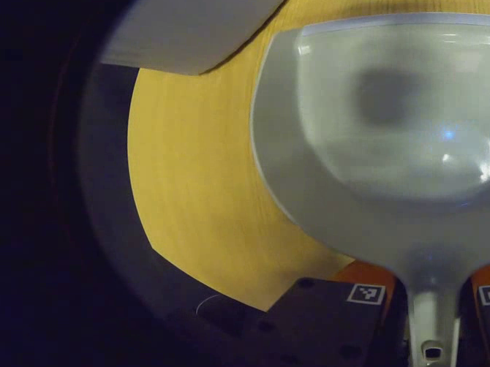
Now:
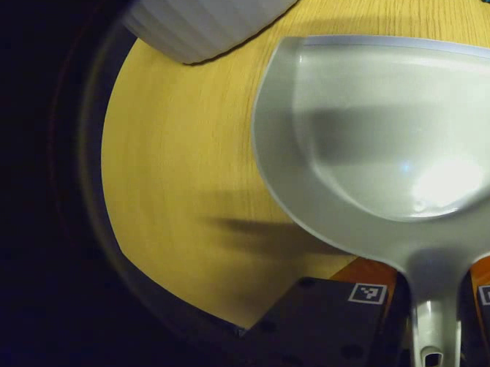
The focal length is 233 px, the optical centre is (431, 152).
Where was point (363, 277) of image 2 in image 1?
on the gripper
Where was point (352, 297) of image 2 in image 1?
on the gripper
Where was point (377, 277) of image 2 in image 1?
on the gripper
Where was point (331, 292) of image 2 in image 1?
on the gripper
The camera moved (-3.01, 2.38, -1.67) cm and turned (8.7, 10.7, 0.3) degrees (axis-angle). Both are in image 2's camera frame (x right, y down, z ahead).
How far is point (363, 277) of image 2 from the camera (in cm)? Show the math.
In image 1: it moves with the camera, so can't triangulate
Estimated depth: about 9.0 cm
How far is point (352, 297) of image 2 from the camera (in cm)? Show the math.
In image 1: it moves with the camera, so can't triangulate
Estimated depth: about 6.7 cm
